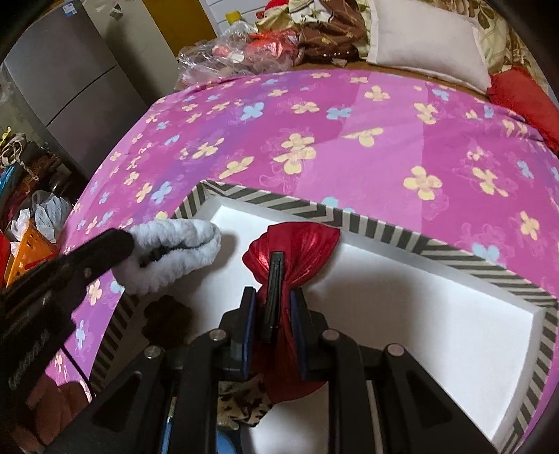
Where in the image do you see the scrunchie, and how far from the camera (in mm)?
(182, 244), 141 mm

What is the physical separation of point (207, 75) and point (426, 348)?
0.756 meters

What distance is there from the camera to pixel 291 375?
3.61 inches

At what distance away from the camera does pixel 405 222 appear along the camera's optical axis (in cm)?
14.4

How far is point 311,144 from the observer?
0.716 feet

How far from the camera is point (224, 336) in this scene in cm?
7.6

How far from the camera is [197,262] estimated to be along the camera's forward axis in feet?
0.484

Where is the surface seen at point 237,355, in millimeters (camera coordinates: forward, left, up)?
(70, 12, -43)

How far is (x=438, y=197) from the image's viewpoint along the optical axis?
143mm

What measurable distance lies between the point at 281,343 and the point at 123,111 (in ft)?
4.449

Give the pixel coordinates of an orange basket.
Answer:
(28,258)

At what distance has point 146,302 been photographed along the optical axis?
0.516 feet

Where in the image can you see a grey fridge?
(70, 80)

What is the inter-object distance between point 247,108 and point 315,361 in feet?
1.225

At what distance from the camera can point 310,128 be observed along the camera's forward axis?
0.237m

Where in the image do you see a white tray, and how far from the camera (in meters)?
[419,244], 0.103 meters

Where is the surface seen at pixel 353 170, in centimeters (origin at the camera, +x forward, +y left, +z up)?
(17.5, -7.5, 6.2)

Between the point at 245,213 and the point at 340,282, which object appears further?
the point at 245,213

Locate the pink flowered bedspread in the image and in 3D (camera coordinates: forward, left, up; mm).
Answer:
[314,122], at (241, -58, 149)

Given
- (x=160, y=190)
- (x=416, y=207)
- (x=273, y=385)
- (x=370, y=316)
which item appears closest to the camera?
(x=273, y=385)

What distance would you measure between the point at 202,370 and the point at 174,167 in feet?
0.988

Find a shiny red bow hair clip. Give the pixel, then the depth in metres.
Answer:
(307, 241), 0.132 metres
